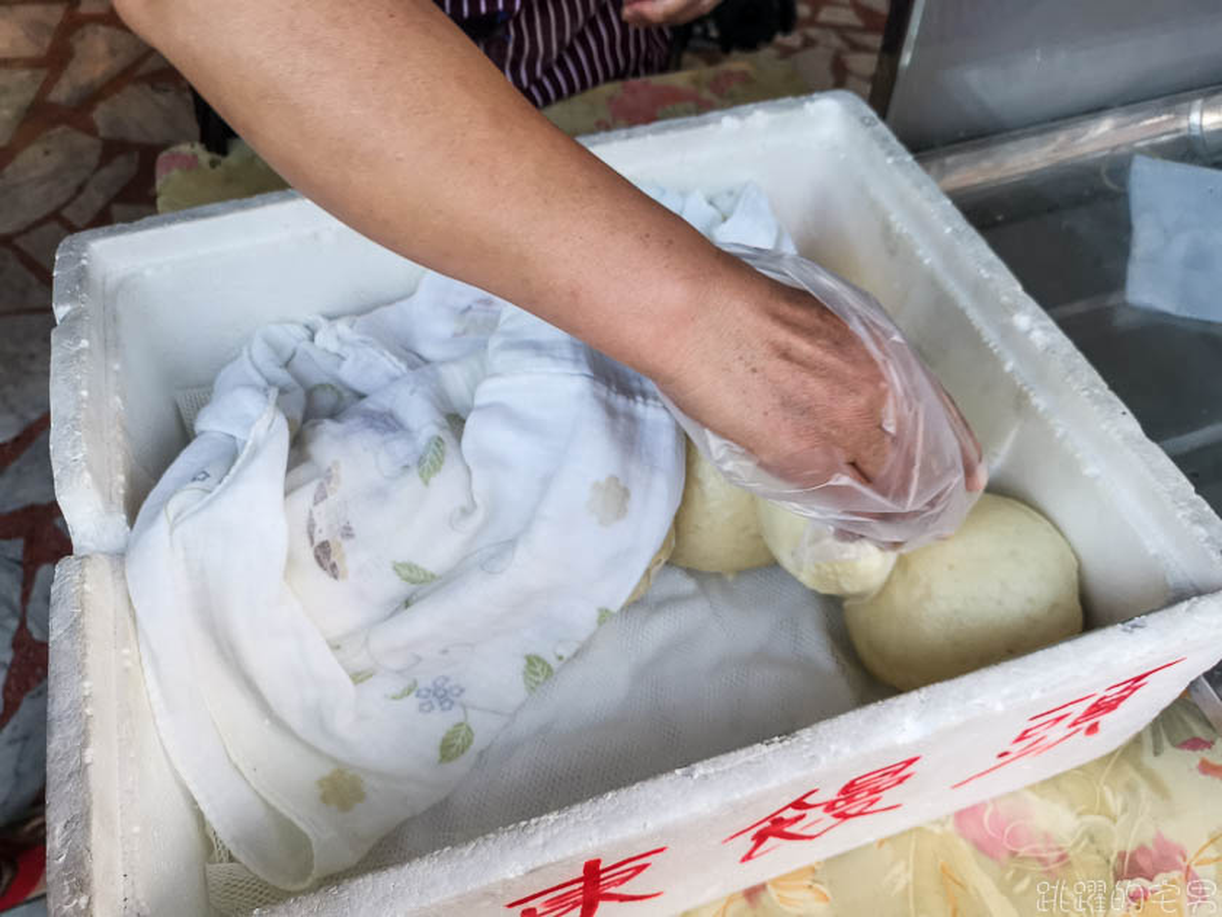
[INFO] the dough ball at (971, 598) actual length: 11.2 cm
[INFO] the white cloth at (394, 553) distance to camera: 65.0 cm
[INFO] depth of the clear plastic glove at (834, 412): 56.7 cm
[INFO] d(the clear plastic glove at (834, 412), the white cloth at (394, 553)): 22.5 cm
